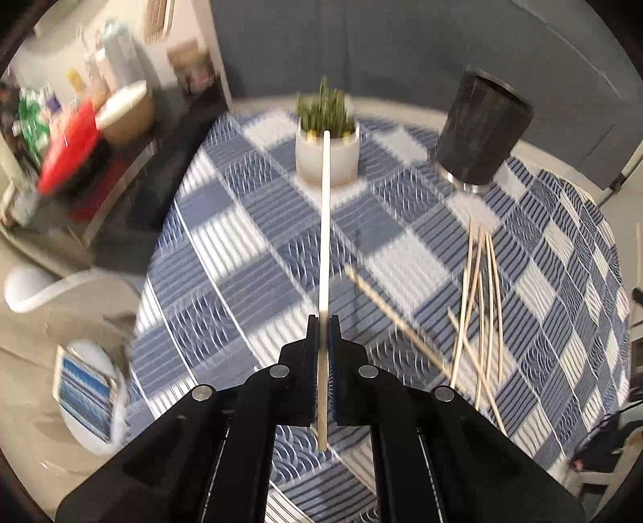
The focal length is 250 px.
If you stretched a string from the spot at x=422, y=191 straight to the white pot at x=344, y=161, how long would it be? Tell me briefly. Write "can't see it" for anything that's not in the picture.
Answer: approx 11.9 cm
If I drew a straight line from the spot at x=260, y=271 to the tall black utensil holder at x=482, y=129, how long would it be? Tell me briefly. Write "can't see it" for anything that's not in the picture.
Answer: About 31.7 cm.
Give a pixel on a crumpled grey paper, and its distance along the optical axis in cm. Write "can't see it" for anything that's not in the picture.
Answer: can't see it
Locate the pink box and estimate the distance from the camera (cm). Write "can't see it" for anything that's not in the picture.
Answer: can't see it
